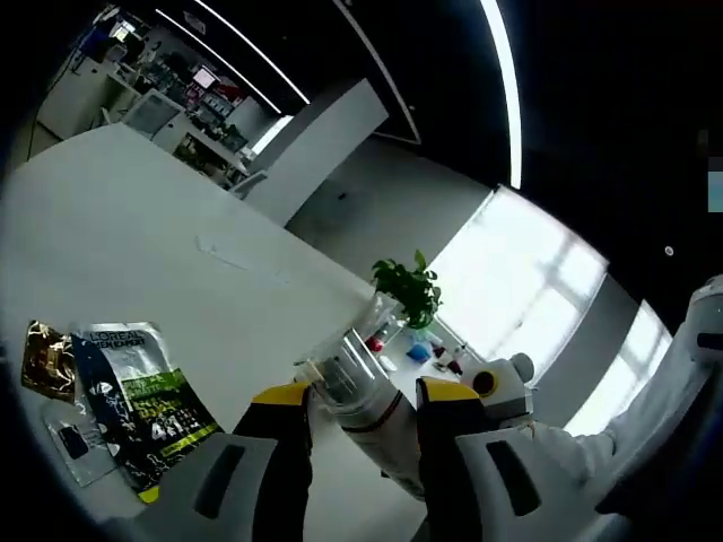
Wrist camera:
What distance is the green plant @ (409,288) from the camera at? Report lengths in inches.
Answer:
Maybe 41.8 inches.
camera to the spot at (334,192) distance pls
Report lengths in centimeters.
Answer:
Close to 369.7 centimeters.
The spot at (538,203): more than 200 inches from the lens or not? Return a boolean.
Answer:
false
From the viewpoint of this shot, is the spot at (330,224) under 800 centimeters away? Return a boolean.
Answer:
true
